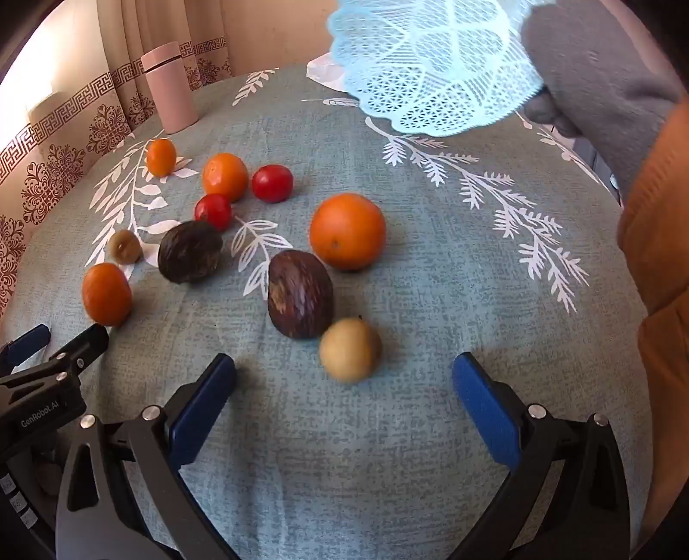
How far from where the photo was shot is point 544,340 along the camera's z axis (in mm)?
110

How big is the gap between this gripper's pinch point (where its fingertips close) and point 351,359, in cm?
3.5

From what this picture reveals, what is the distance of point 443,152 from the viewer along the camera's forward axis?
21.9 centimetres

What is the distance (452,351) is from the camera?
0.11 metres

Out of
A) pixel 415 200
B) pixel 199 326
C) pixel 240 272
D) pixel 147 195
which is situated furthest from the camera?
pixel 147 195

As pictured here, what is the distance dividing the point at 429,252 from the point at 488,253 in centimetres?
4.0

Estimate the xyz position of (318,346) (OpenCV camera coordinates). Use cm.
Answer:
(-1.0, 2.9, 11.8)

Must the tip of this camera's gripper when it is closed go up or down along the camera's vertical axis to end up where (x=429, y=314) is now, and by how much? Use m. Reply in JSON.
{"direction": "up", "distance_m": 0.021}

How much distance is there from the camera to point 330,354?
98 millimetres

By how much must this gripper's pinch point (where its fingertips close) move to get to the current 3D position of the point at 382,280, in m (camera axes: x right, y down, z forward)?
(0.021, -0.038, 0.009)

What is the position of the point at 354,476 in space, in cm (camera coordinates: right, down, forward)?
(0.5, 7.4, 8.2)

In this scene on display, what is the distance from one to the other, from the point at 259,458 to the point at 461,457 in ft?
0.27

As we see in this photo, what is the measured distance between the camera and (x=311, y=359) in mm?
115

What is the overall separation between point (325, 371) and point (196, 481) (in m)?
0.08

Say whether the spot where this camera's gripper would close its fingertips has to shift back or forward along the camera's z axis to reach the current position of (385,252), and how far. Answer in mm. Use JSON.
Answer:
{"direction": "forward", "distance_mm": 20}

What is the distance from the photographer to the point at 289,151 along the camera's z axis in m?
0.23

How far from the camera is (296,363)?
0.11 m

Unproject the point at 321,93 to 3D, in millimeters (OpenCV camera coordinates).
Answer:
(-31, -295, 336)

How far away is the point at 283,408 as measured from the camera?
10.0cm

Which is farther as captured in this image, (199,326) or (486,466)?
(199,326)

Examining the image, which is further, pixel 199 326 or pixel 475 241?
pixel 475 241

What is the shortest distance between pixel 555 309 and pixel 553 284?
1.9cm

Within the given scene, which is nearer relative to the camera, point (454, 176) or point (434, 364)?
point (434, 364)

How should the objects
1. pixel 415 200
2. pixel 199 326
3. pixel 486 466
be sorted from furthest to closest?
pixel 415 200
pixel 199 326
pixel 486 466

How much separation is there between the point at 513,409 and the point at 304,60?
3.906ft

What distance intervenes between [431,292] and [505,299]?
45 mm

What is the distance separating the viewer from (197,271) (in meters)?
0.13
